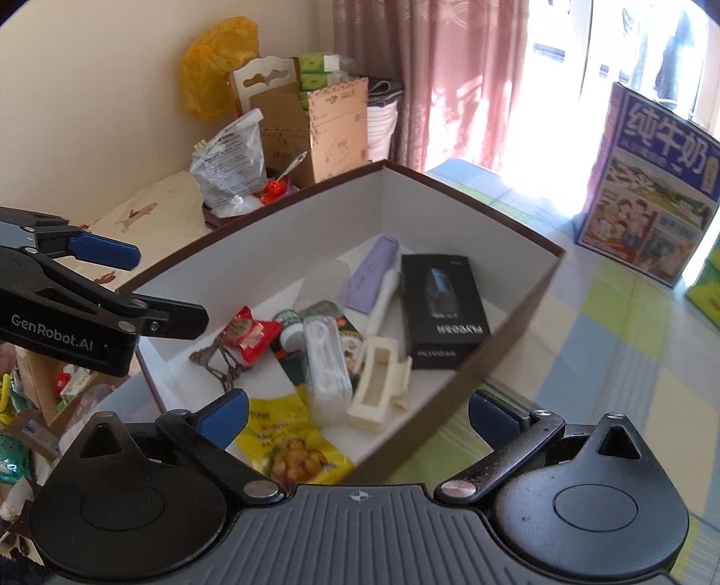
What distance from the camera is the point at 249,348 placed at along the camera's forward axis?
0.32 metres

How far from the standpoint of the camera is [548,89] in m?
1.08

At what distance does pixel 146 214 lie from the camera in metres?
1.12

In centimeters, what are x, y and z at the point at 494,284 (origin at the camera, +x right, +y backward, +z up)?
(15.5, -36.3, 3.1)

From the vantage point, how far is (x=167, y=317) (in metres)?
0.14

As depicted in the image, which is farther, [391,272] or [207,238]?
[391,272]

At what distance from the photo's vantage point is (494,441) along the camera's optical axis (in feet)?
0.35

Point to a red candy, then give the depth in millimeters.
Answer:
(252, 335), 321 millimeters

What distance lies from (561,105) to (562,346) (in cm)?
139.5

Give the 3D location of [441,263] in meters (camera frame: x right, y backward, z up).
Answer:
(0.092, -0.365, 0.053)

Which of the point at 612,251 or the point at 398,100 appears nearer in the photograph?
the point at 612,251

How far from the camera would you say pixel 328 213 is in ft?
1.25

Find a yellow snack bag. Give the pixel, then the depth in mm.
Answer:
(287, 446), 259 mm

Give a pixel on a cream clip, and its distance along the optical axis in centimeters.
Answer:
[377,391], 28.7 centimeters

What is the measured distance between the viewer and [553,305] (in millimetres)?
384

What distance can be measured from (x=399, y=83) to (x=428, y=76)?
0.14 m

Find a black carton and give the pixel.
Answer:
[443, 315]

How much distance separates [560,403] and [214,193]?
3.507ft

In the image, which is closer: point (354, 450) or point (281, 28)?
point (354, 450)

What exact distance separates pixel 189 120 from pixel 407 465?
164.7 cm

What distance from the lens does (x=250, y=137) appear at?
3.112 feet
